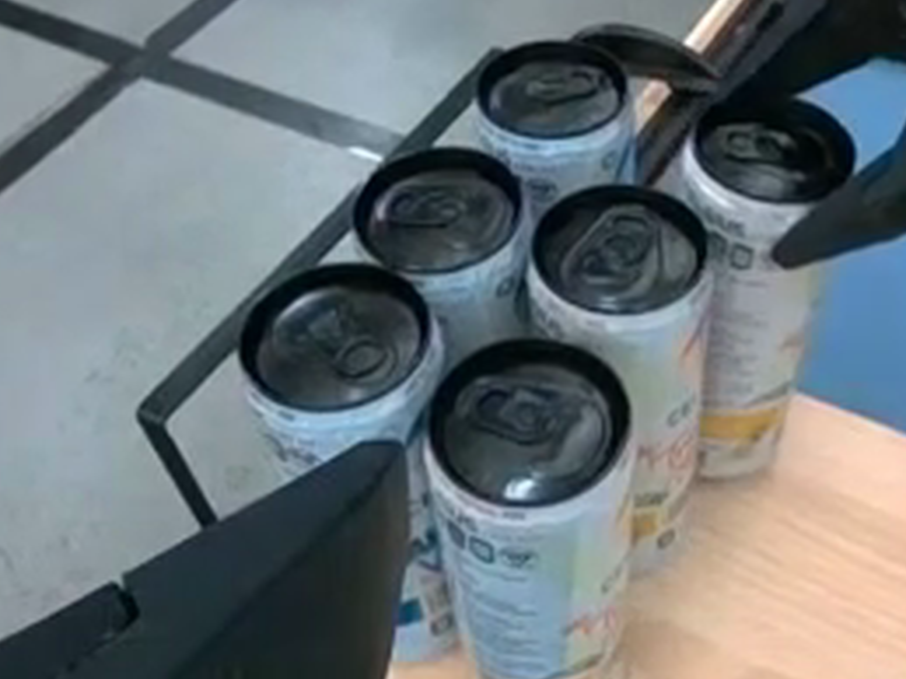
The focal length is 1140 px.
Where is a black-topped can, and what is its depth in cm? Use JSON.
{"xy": [526, 407], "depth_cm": 31.7}
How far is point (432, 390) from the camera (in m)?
0.32
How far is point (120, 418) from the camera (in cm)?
158.6
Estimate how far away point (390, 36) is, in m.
2.25
